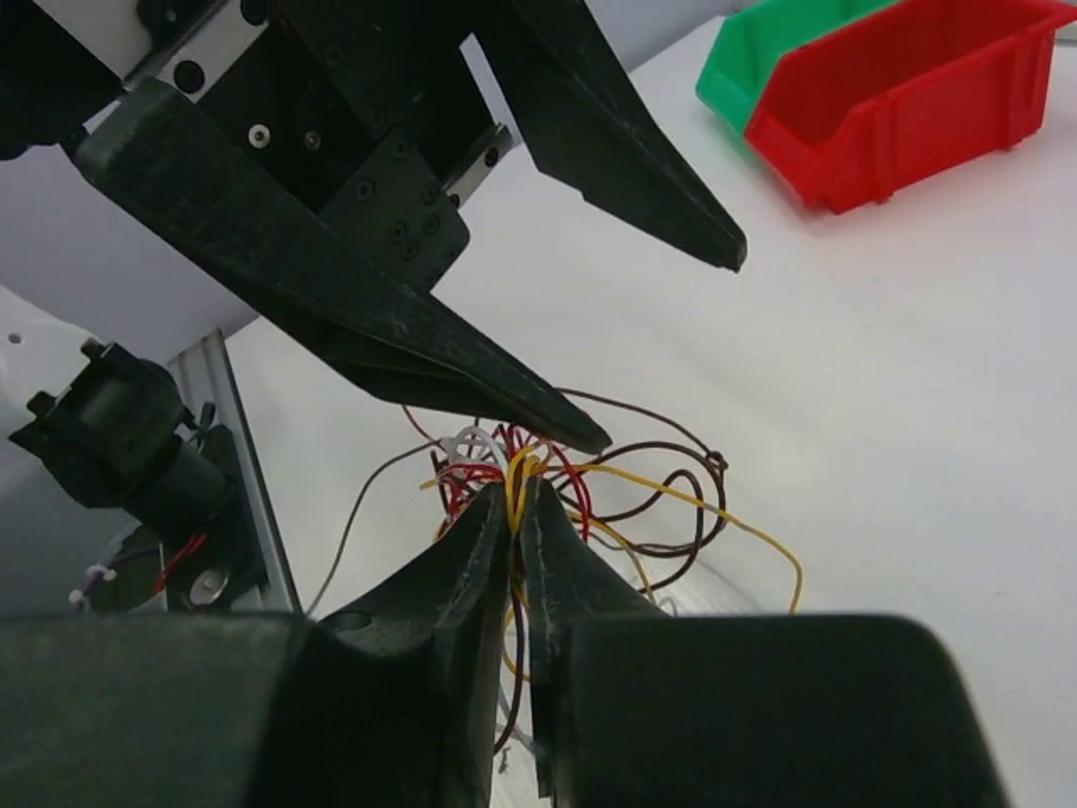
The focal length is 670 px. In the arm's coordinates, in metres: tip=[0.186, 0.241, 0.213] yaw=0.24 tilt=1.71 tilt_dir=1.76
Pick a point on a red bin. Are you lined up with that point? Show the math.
Red bin: at (929, 85)
Spot straight below the gripper: (518, 494)
Gap right in the image ≈ 0.228 m
Gap up in the image ≈ 0.338 m
Image right, in the arm's axes = (cos(yaw), sin(yaw)) = (cos(0.24), sin(0.24)) = (0.971, 0.238)
Image up, in the arm's axes = (-sin(yaw), cos(yaw)) = (-0.238, 0.971)
Move = gap right × image right + gap up × image up = 0.228 × (0.971, 0.238) + 0.338 × (-0.238, 0.971) = (0.141, 0.382) m
New position = tip + move = (0.186, 0.241) + (0.141, 0.382) = (0.327, 0.623) m
Distance to move = √(0.141² + 0.382²) = 0.407 m
Lined up (within 0.02 m)? 0.407 ≥ 0.02, so no
